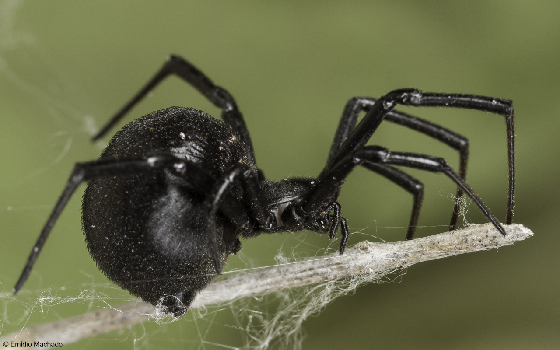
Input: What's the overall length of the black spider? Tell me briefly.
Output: I'd put the black spider at 0.022 m.
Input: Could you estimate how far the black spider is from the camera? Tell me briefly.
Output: Maybe 0.024 m.
